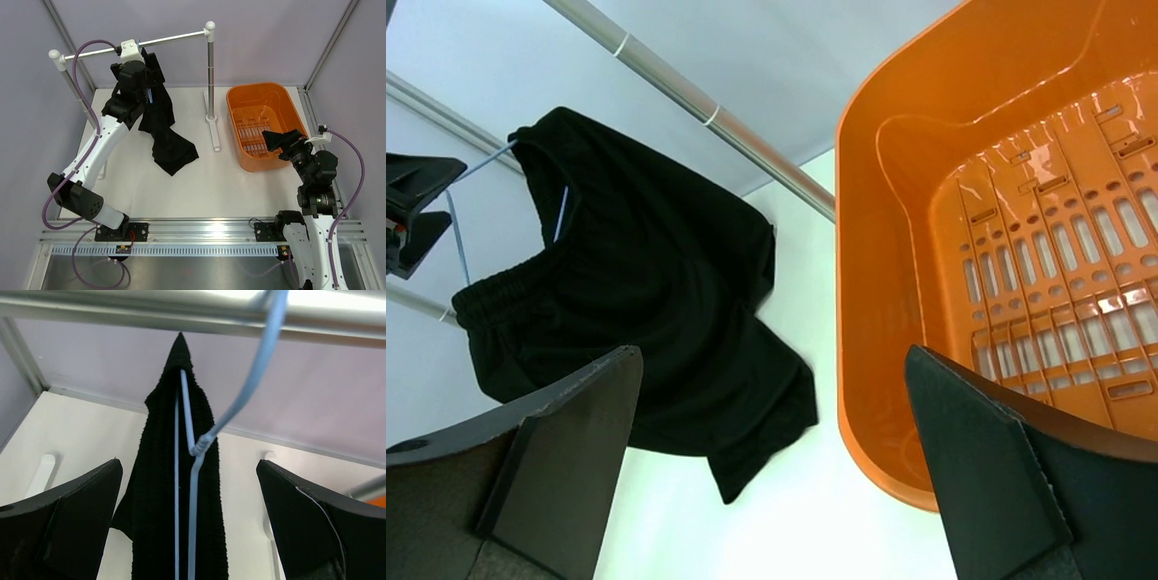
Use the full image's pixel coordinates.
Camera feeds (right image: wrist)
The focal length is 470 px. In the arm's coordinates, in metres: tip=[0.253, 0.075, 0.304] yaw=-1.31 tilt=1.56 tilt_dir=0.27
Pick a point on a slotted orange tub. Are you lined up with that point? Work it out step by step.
Slotted orange tub: pixel (893, 240)
Going straight down, the gripper lands at: (1068, 522)
Gap right in the image ≈ -0.038 m
Gap up in the image ≈ 0.229 m
Image right, in the arm's axes = (cos(yaw), sin(yaw)) = (cos(-1.31), sin(-1.31)) = (0.258, -0.966)
Image up, in the arm's axes = (-sin(yaw), cos(yaw)) = (0.966, 0.258)
Move = gap right × image right + gap up × image up = -0.038 × (0.258, -0.966) + 0.229 × (0.966, 0.258) = (0.211, 0.096) m
New position = tip + move = (0.253, 0.075) + (0.211, 0.096) = (0.464, 0.171) m
Distance to move = √(0.211² + 0.096²) = 0.232 m
Lined up (within 0.02 m)? 0.232 ≥ 0.02, so no
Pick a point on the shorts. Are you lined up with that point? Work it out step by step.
Shorts: pixel (626, 301)
Going straight down, the gripper lands at: (1068, 522)
Gap right in the image ≈ -0.329 m
Gap up in the image ≈ 0.263 m
Image right, in the arm's axes = (cos(yaw), sin(yaw)) = (cos(-1.31), sin(-1.31)) = (0.258, -0.966)
Image up, in the arm's axes = (-sin(yaw), cos(yaw)) = (0.966, 0.258)
Move = gap right × image right + gap up × image up = -0.329 × (0.258, -0.966) + 0.263 × (0.966, 0.258) = (0.169, 0.386) m
New position = tip + move = (0.253, 0.075) + (0.169, 0.386) = (0.422, 0.461) m
Distance to move = √(0.169² + 0.386²) = 0.421 m
Lined up (within 0.02 m)? 0.421 ≥ 0.02, so no
